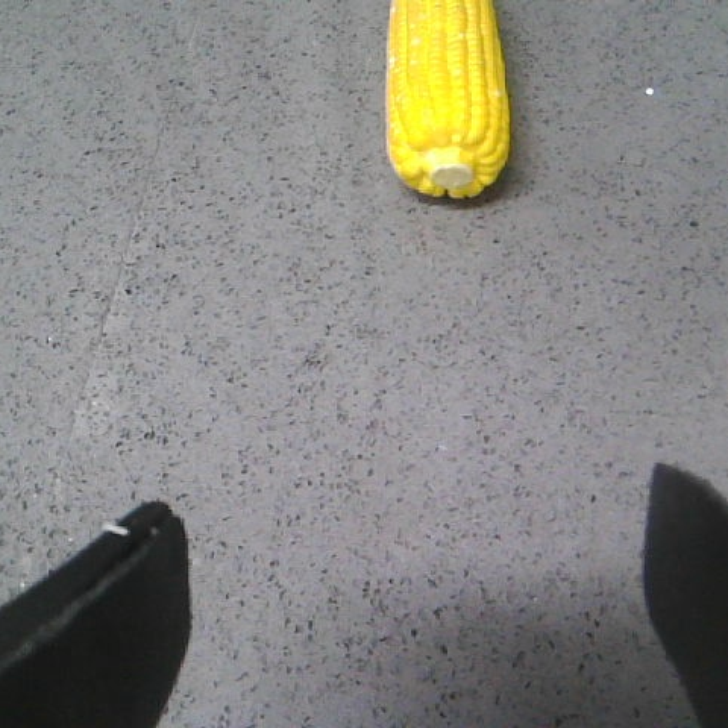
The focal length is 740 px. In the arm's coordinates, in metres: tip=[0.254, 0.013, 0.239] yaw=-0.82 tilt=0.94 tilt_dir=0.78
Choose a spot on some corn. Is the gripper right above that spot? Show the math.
Corn: at (448, 94)
Spot straight below the gripper: (445, 691)
Offset right in the picture ≈ 0.011 m
Offset up in the picture ≈ 0.208 m
Picture right, in the arm's axes = (cos(yaw), sin(yaw)) = (cos(-0.82), sin(-0.82)) = (0.682, -0.731)
Picture up, in the arm's axes = (-sin(yaw), cos(yaw)) = (0.731, 0.682)
Move = offset right × picture right + offset up × picture up = 0.011 × (0.682, -0.731) + 0.208 × (0.731, 0.682) = (0.160, 0.134) m
Goal = tip + move = (0.254, 0.013) + (0.160, 0.134) = (0.414, 0.147) m
Distance to move = √(0.160² + 0.134²) = 0.209 m
Lined up (within 0.02 m)? 0.209 ≥ 0.02, so no
